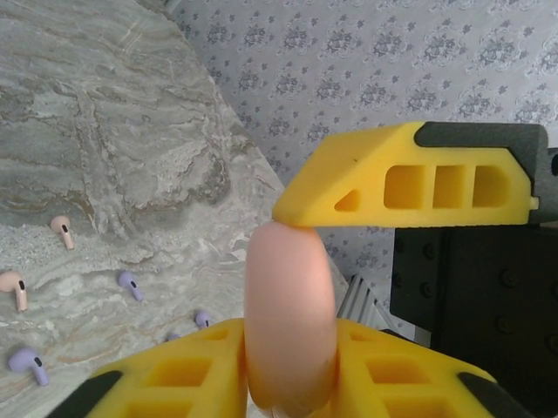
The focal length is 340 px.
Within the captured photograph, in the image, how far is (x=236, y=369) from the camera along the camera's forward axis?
6.8 centimetres

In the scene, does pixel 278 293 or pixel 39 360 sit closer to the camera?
pixel 278 293

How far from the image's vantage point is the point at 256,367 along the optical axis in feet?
0.235

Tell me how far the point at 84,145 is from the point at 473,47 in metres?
0.607

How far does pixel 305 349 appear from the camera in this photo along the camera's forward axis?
6.8cm

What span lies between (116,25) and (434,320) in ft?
1.993

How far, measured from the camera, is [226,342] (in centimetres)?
7.5

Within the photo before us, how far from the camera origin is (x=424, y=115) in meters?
0.628

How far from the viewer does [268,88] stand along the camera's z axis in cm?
72.7

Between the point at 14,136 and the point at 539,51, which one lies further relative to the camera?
the point at 539,51

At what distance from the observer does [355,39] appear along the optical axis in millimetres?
632

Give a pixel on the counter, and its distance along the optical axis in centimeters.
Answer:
(87, 104), 41.3 centimeters

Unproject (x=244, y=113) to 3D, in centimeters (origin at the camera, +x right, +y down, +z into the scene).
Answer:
(-7.3, -21.4, 76.7)

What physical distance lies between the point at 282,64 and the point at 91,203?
0.494m

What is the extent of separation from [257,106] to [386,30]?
295 mm

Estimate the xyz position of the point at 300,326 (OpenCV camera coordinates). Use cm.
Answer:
(0.5, 2.3, 6.8)

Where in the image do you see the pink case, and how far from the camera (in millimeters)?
[290, 321], 68 millimeters

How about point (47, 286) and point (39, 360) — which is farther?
point (47, 286)

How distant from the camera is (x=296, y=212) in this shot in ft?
0.263
